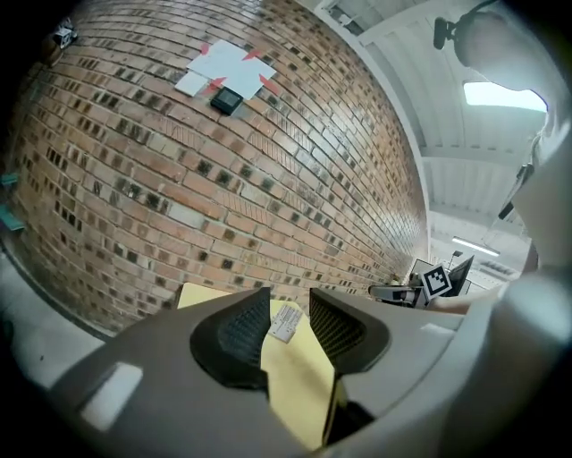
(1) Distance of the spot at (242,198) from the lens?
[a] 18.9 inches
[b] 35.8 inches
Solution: [a]
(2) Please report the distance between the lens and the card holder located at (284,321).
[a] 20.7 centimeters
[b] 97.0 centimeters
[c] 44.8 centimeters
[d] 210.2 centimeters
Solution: [c]
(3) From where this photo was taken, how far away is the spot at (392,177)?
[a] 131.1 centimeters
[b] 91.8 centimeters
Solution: [b]
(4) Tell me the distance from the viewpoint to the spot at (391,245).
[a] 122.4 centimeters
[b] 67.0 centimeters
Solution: [a]
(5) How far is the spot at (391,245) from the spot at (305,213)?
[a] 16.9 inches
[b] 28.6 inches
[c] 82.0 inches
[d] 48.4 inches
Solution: [d]
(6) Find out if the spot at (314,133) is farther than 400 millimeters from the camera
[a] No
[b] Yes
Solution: [b]
